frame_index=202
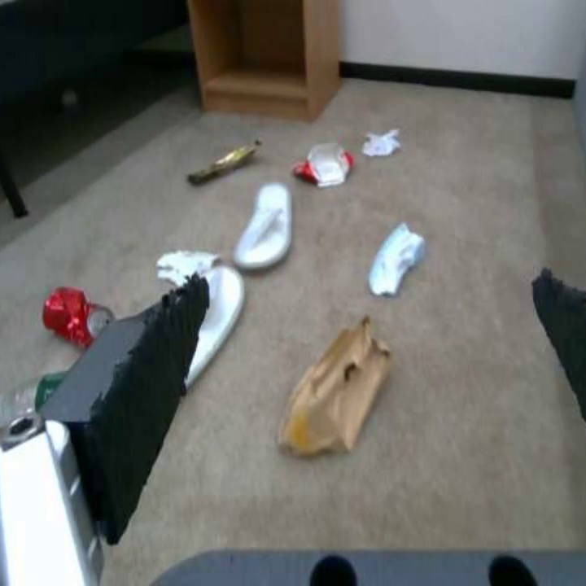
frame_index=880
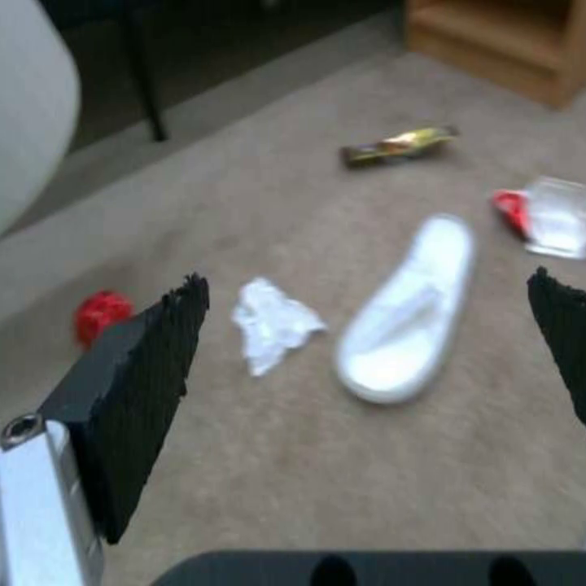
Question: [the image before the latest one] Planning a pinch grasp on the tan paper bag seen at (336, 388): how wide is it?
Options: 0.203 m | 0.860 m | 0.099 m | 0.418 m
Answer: 0.099 m

